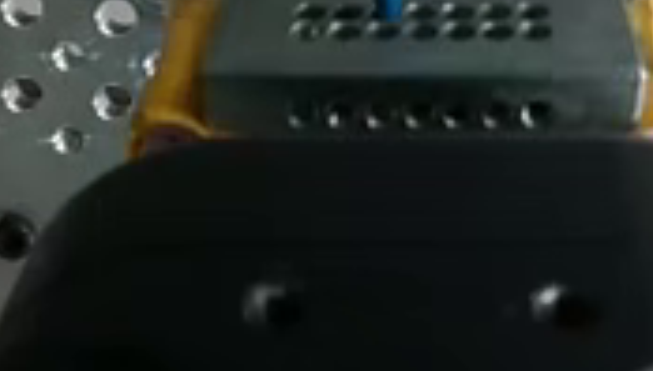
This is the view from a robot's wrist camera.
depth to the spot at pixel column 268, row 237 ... 3.0 inches.
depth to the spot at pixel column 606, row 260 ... 2.9 inches.
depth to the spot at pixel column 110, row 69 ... 10.1 inches.
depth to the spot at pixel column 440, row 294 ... 2.8 inches.
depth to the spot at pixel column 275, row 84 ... 4.4 inches.
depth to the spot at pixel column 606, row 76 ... 4.3 inches.
